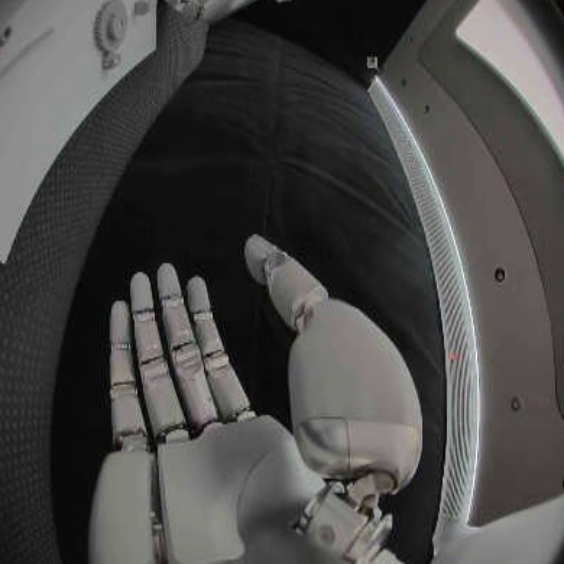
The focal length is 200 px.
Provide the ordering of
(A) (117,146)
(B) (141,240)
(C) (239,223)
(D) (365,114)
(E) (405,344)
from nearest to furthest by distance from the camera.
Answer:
(A) (117,146) → (B) (141,240) → (C) (239,223) → (E) (405,344) → (D) (365,114)

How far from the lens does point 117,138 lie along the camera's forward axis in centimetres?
21.7

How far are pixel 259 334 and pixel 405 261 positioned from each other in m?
0.998

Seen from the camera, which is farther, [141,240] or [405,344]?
[405,344]

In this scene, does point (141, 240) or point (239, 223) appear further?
point (239, 223)

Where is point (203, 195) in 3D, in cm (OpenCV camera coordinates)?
(-27.6, -25.4, 64.5)

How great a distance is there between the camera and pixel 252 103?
2.951 feet

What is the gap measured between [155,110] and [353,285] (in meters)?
0.834

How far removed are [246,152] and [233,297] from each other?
0.525 meters

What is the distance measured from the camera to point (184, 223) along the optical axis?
590mm

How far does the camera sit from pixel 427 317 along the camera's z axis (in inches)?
41.80

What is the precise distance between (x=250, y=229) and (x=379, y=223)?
0.784m

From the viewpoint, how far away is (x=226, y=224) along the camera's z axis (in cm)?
65.4

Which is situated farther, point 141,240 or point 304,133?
point 304,133

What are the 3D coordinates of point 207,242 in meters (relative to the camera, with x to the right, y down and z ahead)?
(-0.242, -0.108, 0.609)

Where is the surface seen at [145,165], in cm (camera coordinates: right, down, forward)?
(-49.6, -36.7, 57.5)

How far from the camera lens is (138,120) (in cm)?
26.1

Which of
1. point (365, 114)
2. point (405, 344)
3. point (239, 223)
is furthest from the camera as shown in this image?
point (365, 114)

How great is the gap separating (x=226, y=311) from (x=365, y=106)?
2.059 meters

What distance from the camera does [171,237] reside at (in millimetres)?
560

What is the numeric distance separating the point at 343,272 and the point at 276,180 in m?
0.422

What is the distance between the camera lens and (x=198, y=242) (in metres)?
0.596

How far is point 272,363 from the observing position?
0.597 metres
